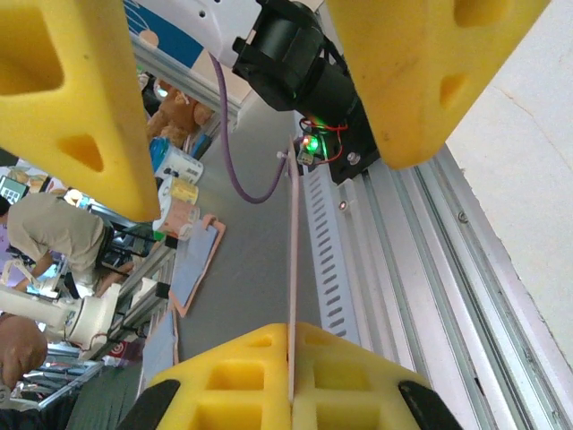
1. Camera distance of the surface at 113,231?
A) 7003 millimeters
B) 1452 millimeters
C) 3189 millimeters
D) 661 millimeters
C)
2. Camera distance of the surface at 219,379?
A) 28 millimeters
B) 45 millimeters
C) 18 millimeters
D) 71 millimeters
D)
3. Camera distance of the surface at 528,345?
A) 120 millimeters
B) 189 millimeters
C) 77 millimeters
B)
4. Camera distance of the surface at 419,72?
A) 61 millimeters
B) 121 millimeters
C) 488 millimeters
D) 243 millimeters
A)
